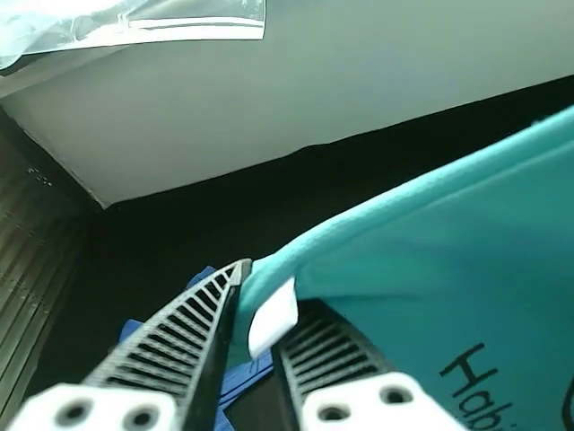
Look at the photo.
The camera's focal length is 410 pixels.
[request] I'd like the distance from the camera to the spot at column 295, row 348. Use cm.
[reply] Maybe 9.2 cm.
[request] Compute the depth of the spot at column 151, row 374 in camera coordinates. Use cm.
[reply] About 8.3 cm from the camera.
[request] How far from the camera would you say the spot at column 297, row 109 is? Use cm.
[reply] About 61.1 cm from the camera.
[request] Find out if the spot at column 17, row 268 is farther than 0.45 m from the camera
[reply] Yes.
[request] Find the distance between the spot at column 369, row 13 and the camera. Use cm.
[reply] It's about 51.5 cm away.
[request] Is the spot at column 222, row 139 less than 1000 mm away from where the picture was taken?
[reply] Yes.
